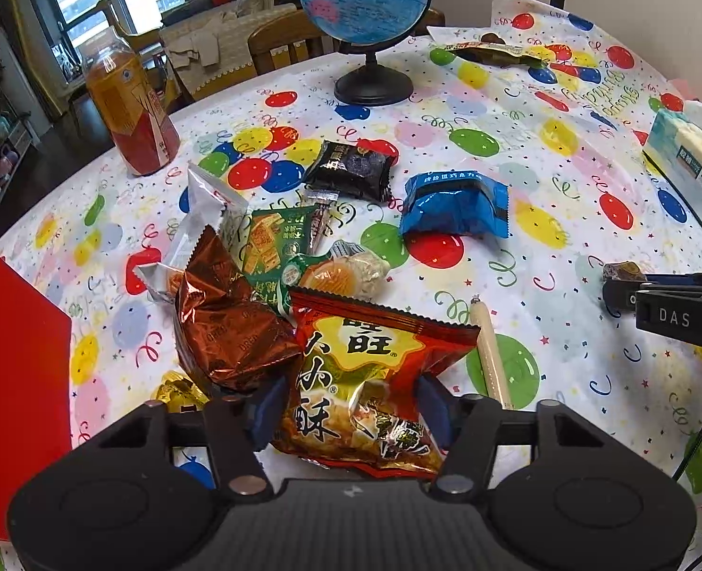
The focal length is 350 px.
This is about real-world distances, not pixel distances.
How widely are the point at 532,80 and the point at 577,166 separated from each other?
0.201 meters

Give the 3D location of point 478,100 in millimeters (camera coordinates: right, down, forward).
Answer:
(151, -221, 360)

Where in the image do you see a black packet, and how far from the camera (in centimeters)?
(353, 168), 27.4 centimeters

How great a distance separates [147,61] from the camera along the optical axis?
295.5 centimetres

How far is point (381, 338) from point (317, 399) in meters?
0.040

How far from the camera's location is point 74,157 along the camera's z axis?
210.6 cm

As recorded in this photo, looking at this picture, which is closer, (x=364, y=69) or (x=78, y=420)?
(x=78, y=420)

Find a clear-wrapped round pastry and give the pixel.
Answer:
[346, 274]

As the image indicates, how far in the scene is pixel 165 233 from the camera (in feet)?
0.974

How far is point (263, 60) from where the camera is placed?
678mm

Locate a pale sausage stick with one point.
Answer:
(489, 354)

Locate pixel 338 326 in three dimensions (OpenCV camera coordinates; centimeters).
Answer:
(-0.5, 1.8, 15.9)

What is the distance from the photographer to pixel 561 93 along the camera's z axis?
1.206 feet

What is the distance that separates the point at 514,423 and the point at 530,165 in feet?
0.947

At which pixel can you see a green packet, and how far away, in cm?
(270,246), 24.3 cm

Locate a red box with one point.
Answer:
(16, 383)

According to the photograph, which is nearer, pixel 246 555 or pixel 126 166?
pixel 246 555

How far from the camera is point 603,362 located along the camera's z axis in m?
0.188

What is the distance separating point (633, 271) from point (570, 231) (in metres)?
0.067

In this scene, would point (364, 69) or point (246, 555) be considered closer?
point (246, 555)

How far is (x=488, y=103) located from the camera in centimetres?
35.5

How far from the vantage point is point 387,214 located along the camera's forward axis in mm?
273

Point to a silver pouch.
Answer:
(199,218)
